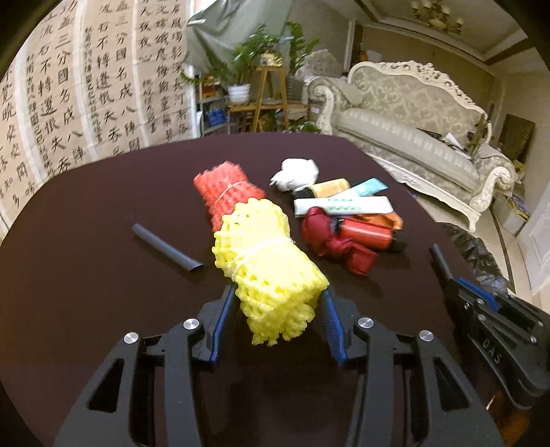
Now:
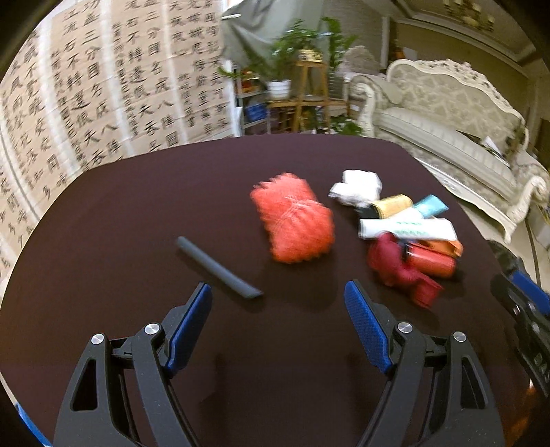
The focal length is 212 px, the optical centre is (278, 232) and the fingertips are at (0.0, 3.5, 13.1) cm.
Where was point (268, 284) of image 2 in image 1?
[209, 258]
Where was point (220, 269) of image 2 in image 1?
[169, 248]
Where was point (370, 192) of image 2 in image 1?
[308, 177]
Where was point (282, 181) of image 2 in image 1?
[220, 167]
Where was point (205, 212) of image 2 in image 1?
[158, 202]
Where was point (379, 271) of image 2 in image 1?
[311, 243]
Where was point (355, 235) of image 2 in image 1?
[292, 216]
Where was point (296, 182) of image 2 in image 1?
[230, 168]
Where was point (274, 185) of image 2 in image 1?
[212, 171]
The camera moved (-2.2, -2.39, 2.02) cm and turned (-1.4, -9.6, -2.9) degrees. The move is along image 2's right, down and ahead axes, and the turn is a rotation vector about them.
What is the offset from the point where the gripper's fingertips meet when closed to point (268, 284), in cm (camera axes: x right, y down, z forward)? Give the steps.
Match in image 1: (209, 258)
Lens distortion: small
Corrected for the turn = (209, 258) rotated by (1.4, 9.6, 2.9) degrees = (246, 249)
Disparity in y = 249 − 284 = -35 px
Pixels from centre = 249 − 232 = 17 px
Depth = (focal length × move down − pixels from centre × move ahead) ÷ disparity = (212 × (-2.39) − 17 × 2.02) ÷ (-35) = (-506.68 − 34.34) ÷ (-35) = -541.02 ÷ (-35) = 15.5 cm
Right of the camera = (x − centre x) × depth ÷ focal length = (268 − 278) × 15.5 ÷ 212 = -0.7 cm
Down from the camera = (y − centre y) × depth ÷ focal length = (284 − 232) × 15.5 ÷ 212 = 3.8 cm
Offset = (right, down, depth) − fingertips = (-0.7, 3.8, 15.5) − (0.0, 3.5, 13.1) = (-0.7, 0.3, 2.4) cm
Would the fingertips close on that exact spot? no
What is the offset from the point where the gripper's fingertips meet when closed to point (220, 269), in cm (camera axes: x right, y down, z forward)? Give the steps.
Match in image 1: (169, 248)
Lens distortion: noticeable, but triangulation still works here
Corrected for the turn = (169, 248) rotated by (1.4, 9.6, 2.9) degrees = (210, 238)
Disparity in y = 238 − 269 = -31 px
Pixels from centre = 238 − 232 = 6 px
Depth = (focal length × move down − pixels from centre × move ahead) ÷ disparity = (212 × (-2.39) − 6 × 2.02) ÷ (-31) = (-506.68 − 12.12) ÷ (-31) = -518.8 ÷ (-31) = 16.7 cm
Right of the camera ≈ -4.7 cm
Down from the camera ≈ 3.0 cm
Offset = (right, down, depth) − fingertips = (-4.7, 3.0, 16.7) − (0.0, 3.5, 13.1) = (-4.7, -0.5, 3.6) cm
Would the fingertips close on that exact spot? no
